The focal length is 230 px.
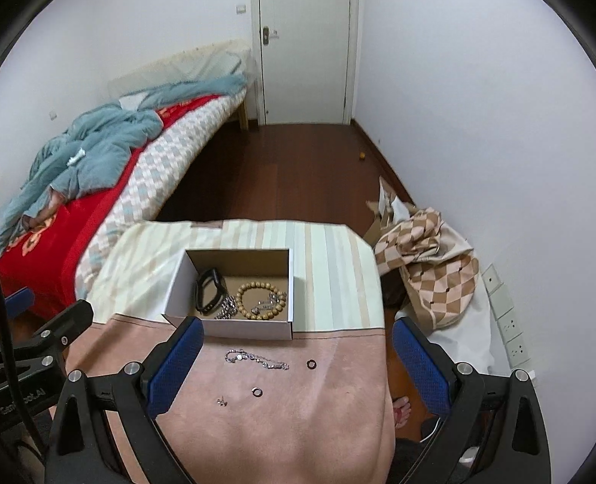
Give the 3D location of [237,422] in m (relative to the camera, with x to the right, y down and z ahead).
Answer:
(-0.081, 0.239, 0.236)

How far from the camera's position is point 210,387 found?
0.268 meters

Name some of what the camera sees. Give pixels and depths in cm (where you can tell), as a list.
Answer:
- striped cloth [330, 283]: 39.1 cm
- open white cardboard box [231, 330]: 29.9 cm
- wooden bead bracelet [257, 300]
- small stud [222, 401]: 25.5 cm
- black wristband [210, 290]: 37.9 cm
- silver chain [257, 359]

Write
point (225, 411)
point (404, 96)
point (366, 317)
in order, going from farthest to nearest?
point (404, 96)
point (366, 317)
point (225, 411)

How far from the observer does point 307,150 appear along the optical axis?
173.2 cm

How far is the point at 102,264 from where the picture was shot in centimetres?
40.7

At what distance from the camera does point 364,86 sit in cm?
165.7

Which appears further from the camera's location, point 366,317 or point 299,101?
point 299,101

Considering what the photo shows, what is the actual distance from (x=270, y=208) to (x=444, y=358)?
121.4 centimetres

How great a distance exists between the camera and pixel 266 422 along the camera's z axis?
0.783 ft

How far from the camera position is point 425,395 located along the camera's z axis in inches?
2.59

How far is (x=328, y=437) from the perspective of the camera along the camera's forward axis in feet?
0.735

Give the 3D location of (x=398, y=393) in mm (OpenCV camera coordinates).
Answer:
(331, 492, 599)

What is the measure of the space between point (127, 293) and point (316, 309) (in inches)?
14.16

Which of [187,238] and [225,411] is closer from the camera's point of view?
[225,411]

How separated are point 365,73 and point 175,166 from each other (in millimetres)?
1765

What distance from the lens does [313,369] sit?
29.3 centimetres

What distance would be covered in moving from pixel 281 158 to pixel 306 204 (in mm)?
556
